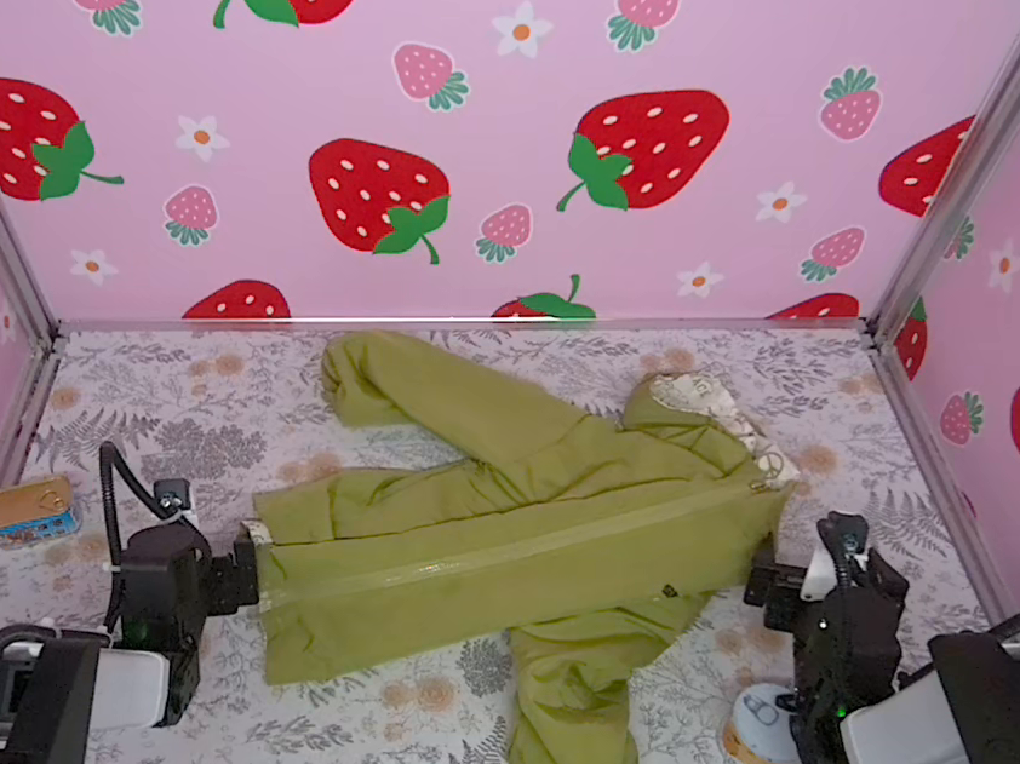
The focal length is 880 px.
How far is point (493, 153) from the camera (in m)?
1.078
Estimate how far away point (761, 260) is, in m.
1.202
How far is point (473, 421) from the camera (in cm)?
108.7
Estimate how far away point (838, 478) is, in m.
1.082
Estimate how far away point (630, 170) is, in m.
1.095
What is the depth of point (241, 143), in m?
1.065
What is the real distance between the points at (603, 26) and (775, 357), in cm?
51.9
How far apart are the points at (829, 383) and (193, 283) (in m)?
0.871
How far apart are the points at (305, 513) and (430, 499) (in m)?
0.148
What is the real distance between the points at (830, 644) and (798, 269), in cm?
64.6
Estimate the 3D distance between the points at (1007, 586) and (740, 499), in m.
0.366
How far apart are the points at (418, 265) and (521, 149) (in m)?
0.212
